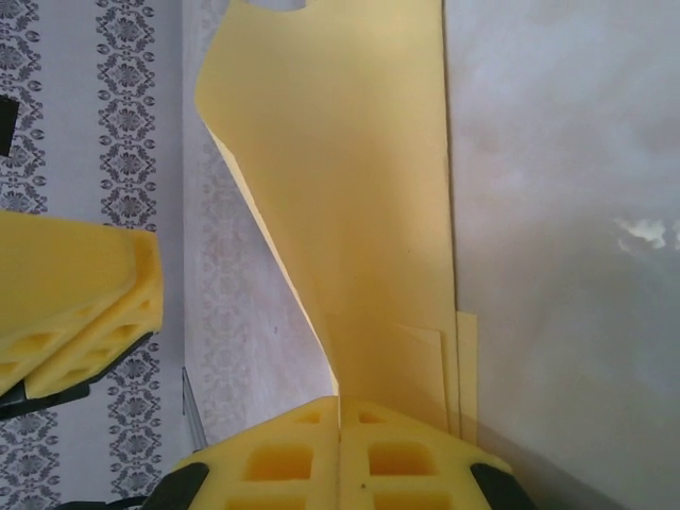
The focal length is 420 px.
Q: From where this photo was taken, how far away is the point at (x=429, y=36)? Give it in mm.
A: 83 millimetres
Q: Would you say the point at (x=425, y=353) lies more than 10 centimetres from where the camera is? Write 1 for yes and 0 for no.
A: 0
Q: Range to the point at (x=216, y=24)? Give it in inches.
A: 12.4 inches
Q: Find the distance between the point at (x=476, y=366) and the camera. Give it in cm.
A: 7.6 centimetres
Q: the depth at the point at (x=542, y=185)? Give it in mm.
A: 64 millimetres
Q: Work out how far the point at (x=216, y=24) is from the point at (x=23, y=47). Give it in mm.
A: 317 millimetres
